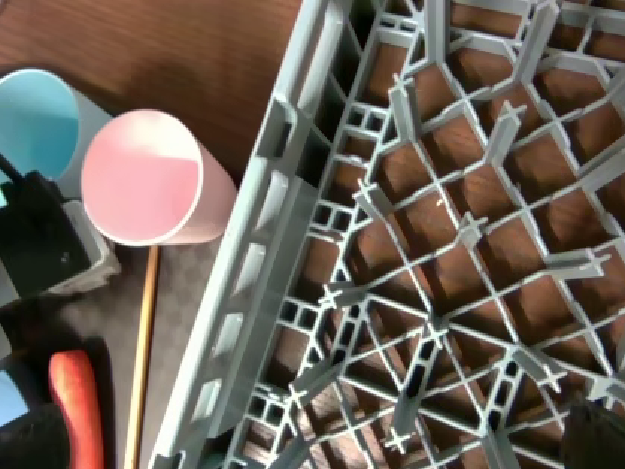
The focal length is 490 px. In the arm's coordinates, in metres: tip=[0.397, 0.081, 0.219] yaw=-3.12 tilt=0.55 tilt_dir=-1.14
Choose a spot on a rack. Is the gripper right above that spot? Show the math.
Rack: pixel (472, 269)
Going straight down, the gripper lands at: (399, 345)
Error right in the picture: about 0.045 m
Error up in the picture: about 0.048 m
Picture right, in the arm's axes = (cos(yaw), sin(yaw)) = (cos(-3.12), sin(-3.12)) = (-1.000, -0.022)
Picture up, in the arm's axes = (-sin(yaw), cos(yaw)) = (0.022, -1.000)
Move = error right * picture right + error up * picture up = 0.045 * (-1.000, -0.022) + 0.048 * (0.022, -1.000) = (-0.044, -0.049) m
New position = tip + move = (0.397, 0.081) + (-0.044, -0.049) = (0.353, 0.032) m
Length of the move = sqrt((-0.044)^2 + (-0.049)^2) = 0.066 m
Lined up (within 0.02 m)? 0.066 >= 0.02, so no
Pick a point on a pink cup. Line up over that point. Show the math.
Pink cup: pixel (151, 176)
Going straight down, the gripper lands at: (399, 345)
Error right in the picture: about -0.155 m
Error up in the picture: about 0.106 m
Picture right, in the arm's axes = (cos(yaw), sin(yaw)) = (cos(-3.12), sin(-3.12)) = (-1.000, -0.022)
Picture up, in the arm's axes = (-sin(yaw), cos(yaw)) = (0.022, -1.000)
Move = error right * picture right + error up * picture up = -0.155 * (-1.000, -0.022) + 0.106 * (0.022, -1.000) = (0.157, -0.103) m
New position = tip + move = (0.397, 0.081) + (0.157, -0.103) = (0.554, -0.022) m
Length of the move = sqrt(0.157^2 + (-0.103)^2) = 0.188 m
Lined up before the move (within 0.02 m)? 0.188 >= 0.02, so no
